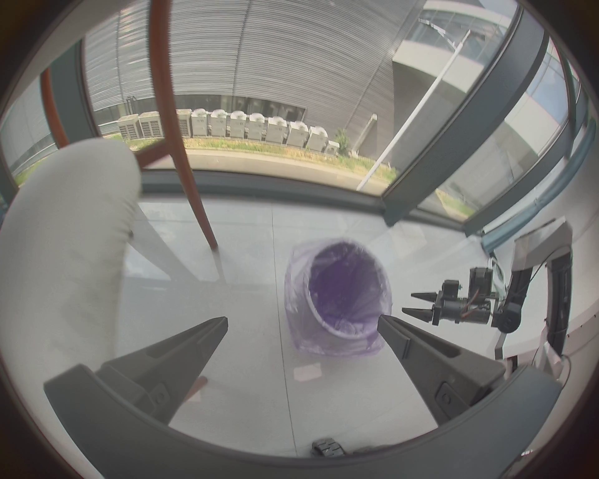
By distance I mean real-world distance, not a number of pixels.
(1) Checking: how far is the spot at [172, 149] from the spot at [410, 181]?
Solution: Around 915 mm.
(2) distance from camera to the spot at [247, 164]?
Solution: Close to 606 mm.
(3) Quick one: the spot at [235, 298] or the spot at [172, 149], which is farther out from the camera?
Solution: The spot at [235, 298] is further.
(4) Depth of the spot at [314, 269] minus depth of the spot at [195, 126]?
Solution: Approximately -87 mm.
